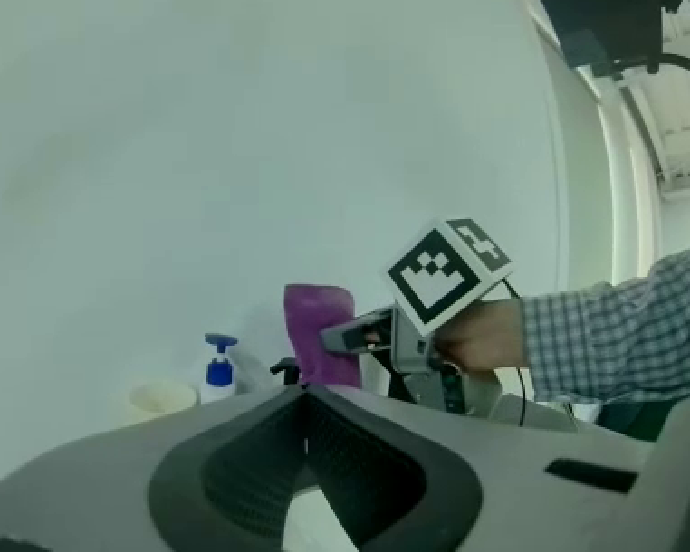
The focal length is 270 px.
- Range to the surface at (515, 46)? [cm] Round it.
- It's roughly 64 cm from the lens.
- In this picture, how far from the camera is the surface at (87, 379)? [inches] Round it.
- Looks like 10 in.
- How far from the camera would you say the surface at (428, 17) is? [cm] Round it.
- Close to 47 cm.
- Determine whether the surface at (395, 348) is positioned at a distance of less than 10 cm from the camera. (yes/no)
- no
